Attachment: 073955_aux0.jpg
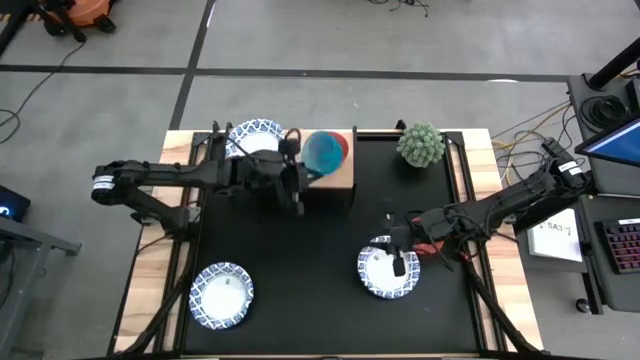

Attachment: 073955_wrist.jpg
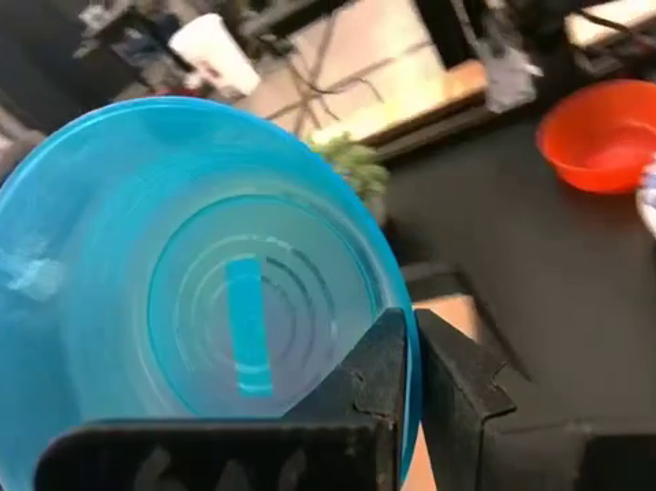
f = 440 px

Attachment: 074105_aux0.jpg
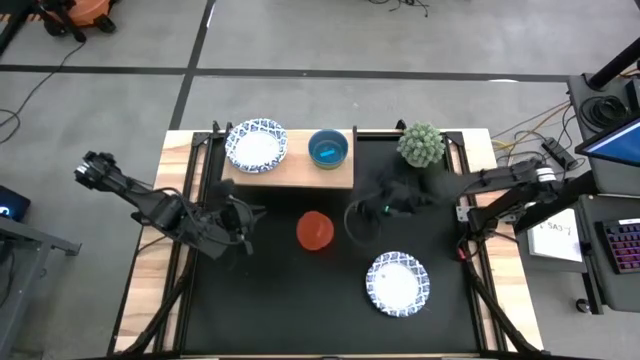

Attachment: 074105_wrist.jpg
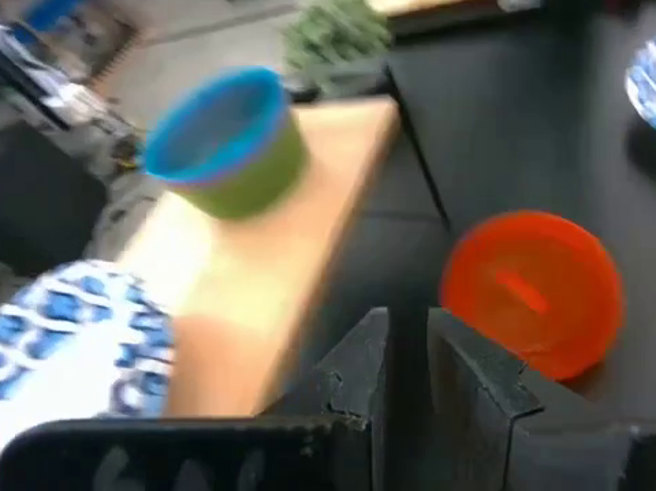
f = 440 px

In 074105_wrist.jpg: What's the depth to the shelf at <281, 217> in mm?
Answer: 334 mm.
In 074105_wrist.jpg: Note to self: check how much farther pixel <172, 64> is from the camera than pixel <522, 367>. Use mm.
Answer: 3968 mm.
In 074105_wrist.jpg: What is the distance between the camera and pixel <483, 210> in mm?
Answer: 445 mm.
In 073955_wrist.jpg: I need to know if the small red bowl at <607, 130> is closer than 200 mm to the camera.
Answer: No.
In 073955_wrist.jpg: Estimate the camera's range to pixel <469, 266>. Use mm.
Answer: 453 mm.
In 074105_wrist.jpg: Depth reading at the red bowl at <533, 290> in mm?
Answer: 297 mm.
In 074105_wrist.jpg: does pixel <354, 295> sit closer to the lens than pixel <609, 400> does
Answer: No.
